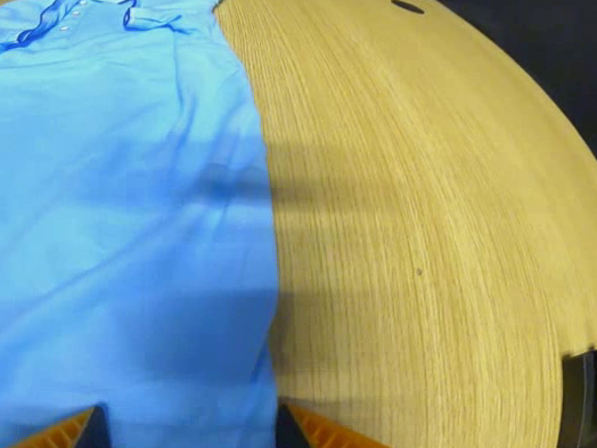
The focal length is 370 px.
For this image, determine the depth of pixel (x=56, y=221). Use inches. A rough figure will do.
Its depth is about 6 inches.

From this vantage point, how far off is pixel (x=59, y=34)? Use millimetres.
That's 255 millimetres.

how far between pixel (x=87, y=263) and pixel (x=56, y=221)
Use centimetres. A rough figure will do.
My estimate is 3 centimetres.

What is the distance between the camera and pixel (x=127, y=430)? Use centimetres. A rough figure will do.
Roughly 11 centimetres.

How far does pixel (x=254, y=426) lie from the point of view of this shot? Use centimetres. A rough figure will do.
12 centimetres, roughly.

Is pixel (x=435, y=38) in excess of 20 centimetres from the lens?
Yes.

